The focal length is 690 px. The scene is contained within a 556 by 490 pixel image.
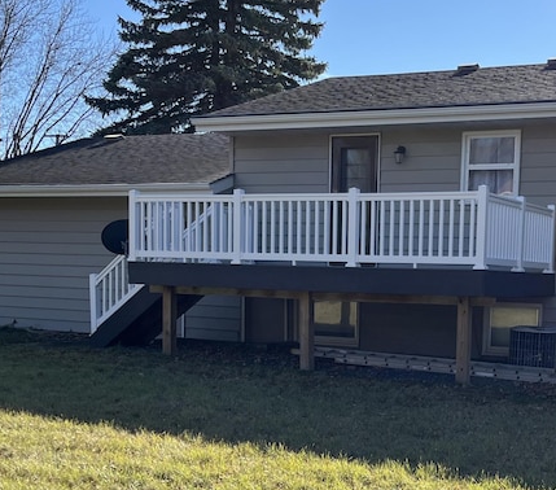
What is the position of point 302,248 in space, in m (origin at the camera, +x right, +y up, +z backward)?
(0.34, -0.05, -9.57)

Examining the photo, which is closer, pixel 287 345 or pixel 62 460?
pixel 62 460

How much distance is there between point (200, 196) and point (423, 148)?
3390mm

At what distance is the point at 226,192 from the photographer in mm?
10601

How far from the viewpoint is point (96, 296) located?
10.3 meters

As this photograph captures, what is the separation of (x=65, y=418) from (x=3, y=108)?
23059mm

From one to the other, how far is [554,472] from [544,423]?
1.45 m

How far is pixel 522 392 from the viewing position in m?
7.39

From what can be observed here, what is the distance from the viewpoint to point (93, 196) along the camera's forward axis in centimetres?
1149

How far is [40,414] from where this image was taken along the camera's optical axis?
19.6 ft

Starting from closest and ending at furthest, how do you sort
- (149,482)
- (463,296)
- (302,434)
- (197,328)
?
(149,482)
(302,434)
(463,296)
(197,328)

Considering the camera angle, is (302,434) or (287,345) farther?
(287,345)

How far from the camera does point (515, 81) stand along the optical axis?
33.3 ft

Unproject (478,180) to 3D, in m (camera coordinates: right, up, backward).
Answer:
(2.77, 0.88, -9.53)

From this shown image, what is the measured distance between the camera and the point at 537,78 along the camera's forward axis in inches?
400

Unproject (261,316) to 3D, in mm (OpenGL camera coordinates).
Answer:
(-270, -1145, -10906)

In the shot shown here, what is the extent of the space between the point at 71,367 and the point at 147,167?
4752mm

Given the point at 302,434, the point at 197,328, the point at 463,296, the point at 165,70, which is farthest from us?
the point at 165,70

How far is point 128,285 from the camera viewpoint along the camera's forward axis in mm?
9850

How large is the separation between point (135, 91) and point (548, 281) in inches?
793

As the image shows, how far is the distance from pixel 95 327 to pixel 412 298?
4802mm

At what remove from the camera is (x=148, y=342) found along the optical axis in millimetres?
10506

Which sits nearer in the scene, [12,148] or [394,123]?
[394,123]
